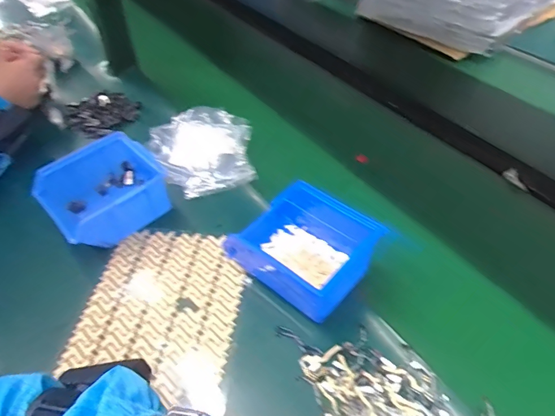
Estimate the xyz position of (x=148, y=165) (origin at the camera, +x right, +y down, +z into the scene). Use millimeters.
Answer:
(-182, -60, 607)

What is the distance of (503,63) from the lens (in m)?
0.802

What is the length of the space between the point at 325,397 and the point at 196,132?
0.420m

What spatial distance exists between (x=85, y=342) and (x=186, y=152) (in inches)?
12.15

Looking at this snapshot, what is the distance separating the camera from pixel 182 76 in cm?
98.1

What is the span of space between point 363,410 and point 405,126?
62.0cm

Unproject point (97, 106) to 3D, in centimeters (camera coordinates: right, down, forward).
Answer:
(-30.0, -16.9, 71.3)

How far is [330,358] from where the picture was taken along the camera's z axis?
411 millimetres

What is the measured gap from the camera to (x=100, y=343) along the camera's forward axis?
0.440m

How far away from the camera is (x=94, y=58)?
0.854m

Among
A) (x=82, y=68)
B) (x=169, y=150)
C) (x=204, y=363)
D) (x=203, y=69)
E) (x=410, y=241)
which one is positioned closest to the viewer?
(x=204, y=363)

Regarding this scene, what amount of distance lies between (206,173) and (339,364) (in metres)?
0.303

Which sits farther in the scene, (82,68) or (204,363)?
(82,68)

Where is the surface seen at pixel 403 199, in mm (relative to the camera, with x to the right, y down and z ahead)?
(279, -19, 949)

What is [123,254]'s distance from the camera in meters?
0.518

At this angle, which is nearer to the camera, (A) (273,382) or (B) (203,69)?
(A) (273,382)

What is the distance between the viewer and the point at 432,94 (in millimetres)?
814

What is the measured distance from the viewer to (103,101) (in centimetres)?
72.1

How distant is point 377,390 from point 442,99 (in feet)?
2.003

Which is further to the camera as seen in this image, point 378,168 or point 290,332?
point 378,168

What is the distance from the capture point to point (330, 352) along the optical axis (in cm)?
41.3

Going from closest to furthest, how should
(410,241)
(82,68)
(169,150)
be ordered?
(410,241) < (169,150) < (82,68)

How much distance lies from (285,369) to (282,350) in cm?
1.9
